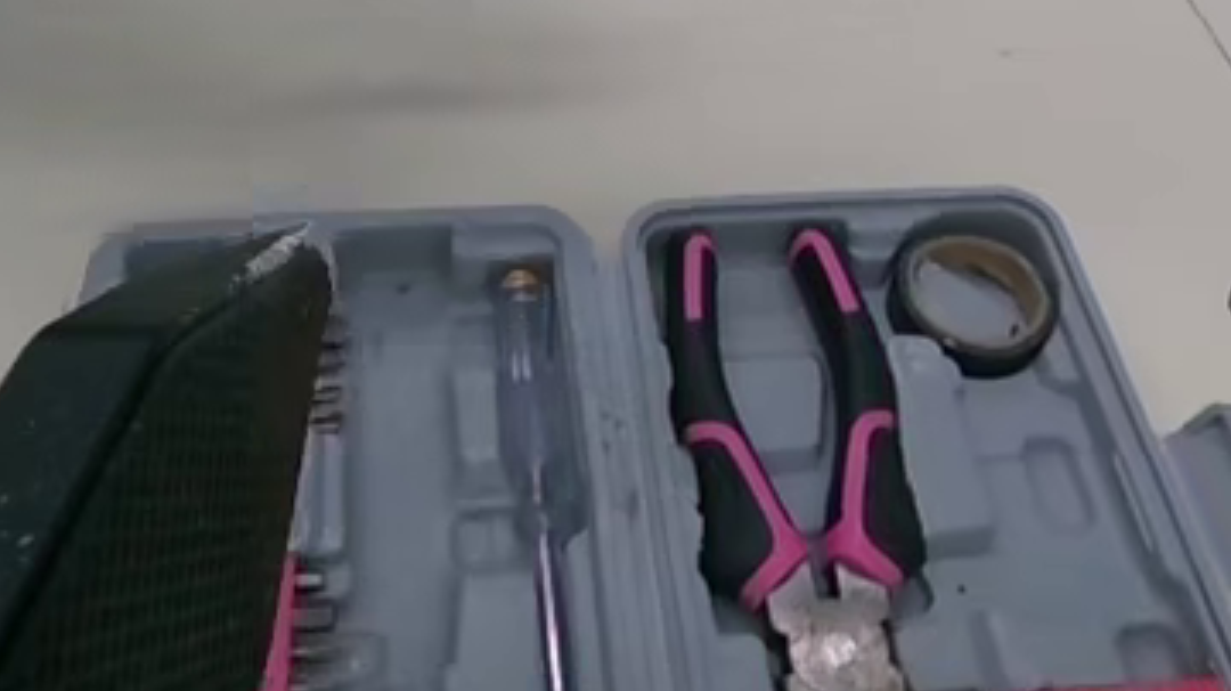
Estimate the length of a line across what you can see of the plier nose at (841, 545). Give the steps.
True size ≈ 4.9 cm
Endpoints: (702, 574), (920, 530)
Size in the image = √((920 - 702)² + (574 - 530)²) = 222 px
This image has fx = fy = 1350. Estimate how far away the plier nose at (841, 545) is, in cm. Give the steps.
Distance from the camera = focal length × true size / size in the image = 1350 × 4.9 / 222 = 29.8 cm
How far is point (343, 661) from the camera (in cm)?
26.6
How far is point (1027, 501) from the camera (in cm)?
31.2
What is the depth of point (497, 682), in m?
0.264
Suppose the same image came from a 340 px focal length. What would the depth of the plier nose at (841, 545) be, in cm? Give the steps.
Distance from the camera = focal length × true size / size in the image = 340 × 4.9 / 222 = 7.5 cm
